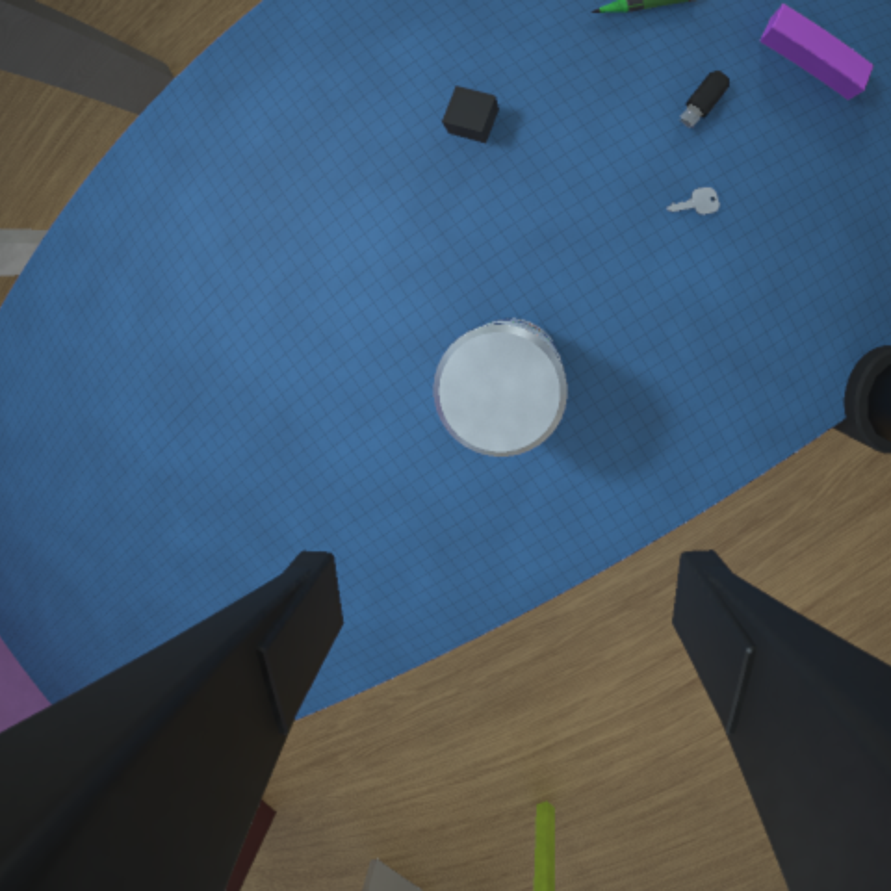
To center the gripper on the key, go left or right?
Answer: Right
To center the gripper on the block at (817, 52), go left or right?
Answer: Right
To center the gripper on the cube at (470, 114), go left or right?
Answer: Left
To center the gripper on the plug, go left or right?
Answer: Right
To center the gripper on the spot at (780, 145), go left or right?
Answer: Right
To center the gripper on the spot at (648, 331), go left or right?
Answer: Right
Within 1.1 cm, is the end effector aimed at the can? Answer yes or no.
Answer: No
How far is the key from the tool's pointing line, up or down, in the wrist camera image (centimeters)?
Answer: Up: 15.4 cm
